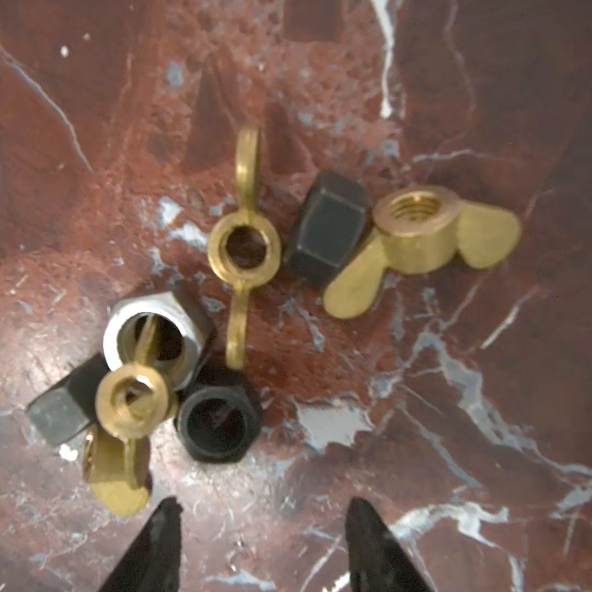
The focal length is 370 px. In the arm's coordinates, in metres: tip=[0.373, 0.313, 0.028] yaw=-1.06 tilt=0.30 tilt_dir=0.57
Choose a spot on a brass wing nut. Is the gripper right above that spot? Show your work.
Brass wing nut: at (133, 397)
Going straight down, the gripper lands at: (266, 474)
Error right in the picture ≈ -0.031 m
Error up in the picture ≈ 0.031 m
Picture right, in the arm's axes = (cos(yaw), sin(yaw)) = (cos(-1.06), sin(-1.06)) = (0.489, -0.872)
Picture up, in the arm's axes = (-sin(yaw), cos(yaw)) = (0.872, 0.489)
Move = error right × picture right + error up × picture up = -0.031 × (0.489, -0.872) + 0.031 × (0.872, 0.489) = (0.012, 0.042) m
Target = tip + move = (0.373, 0.313) + (0.012, 0.042) = (0.385, 0.355) m
Length of the move = √(0.012² + 0.042²) = 0.044 m
Lined up (within 0.02 m)? 0.044 ≥ 0.02, so no
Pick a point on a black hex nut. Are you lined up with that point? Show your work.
Black hex nut: at (216, 422)
Going straight down, the gripper lands at: (266, 474)
Error right in the picture ≈ -0.014 m
Error up in the picture ≈ 0.018 m
Picture right, in the arm's axes = (cos(yaw), sin(yaw)) = (cos(-1.06), sin(-1.06)) = (0.489, -0.872)
Picture up, in the arm's axes = (-sin(yaw), cos(yaw)) = (0.872, 0.489)
Move = error right × picture right + error up × picture up = -0.014 × (0.489, -0.872) + 0.018 × (0.872, 0.489) = (0.009, 0.021) m
Target = tip + move = (0.373, 0.313) + (0.009, 0.021) = (0.382, 0.334) m
Length of the move = √(0.009² + 0.021²) = 0.023 m
Lined up (within 0.02 m)? 0.023 ≥ 0.02, so no
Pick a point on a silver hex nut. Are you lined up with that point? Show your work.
Silver hex nut: at (152, 336)
Going straight down, the gripper lands at: (266, 474)
Error right in the picture ≈ -0.028 m
Error up in the picture ≈ 0.043 m
Picture right, in the arm's axes = (cos(yaw), sin(yaw)) = (cos(-1.06), sin(-1.06)) = (0.489, -0.872)
Picture up, in the arm's axes = (-sin(yaw), cos(yaw)) = (0.872, 0.489)
Move = error right × picture right + error up × picture up = -0.028 × (0.489, -0.872) + 0.043 × (0.872, 0.489) = (0.024, 0.045) m
Target = tip + move = (0.373, 0.313) + (0.024, 0.045) = (0.397, 0.358) m
Length of the move = √(0.024² + 0.045²) = 0.051 m
Lined up (within 0.02 m)? 0.051 ≥ 0.02, so no
